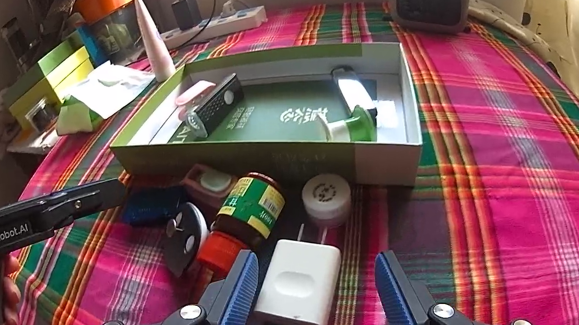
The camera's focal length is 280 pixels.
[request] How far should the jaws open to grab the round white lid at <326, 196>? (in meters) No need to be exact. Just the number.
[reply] 0.03
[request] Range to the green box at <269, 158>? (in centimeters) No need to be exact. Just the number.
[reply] 17
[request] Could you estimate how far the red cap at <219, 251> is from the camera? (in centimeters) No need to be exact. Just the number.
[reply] 13
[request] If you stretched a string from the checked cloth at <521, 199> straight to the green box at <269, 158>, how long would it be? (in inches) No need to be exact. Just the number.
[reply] 7
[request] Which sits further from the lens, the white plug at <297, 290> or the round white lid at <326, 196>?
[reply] round white lid
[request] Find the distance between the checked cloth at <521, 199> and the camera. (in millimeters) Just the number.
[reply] 150
